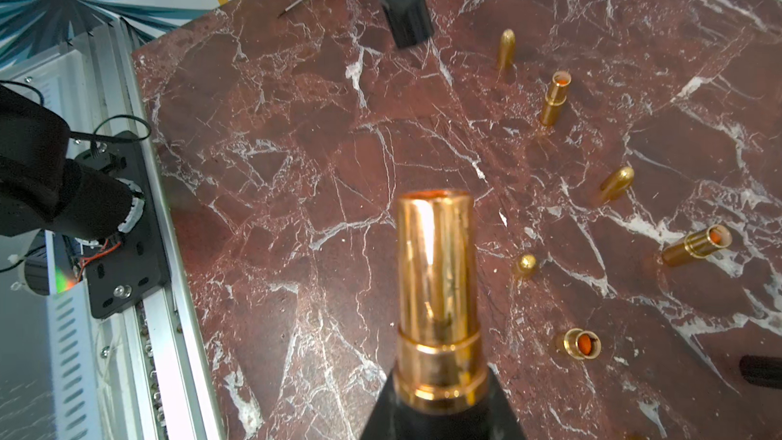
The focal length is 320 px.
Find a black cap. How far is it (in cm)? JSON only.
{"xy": [765, 371], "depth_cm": 23.3}
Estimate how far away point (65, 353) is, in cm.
30.7
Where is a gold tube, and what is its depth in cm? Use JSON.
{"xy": [701, 243], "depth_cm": 24.2}
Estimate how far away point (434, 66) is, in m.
0.390
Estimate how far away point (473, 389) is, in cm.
6.4
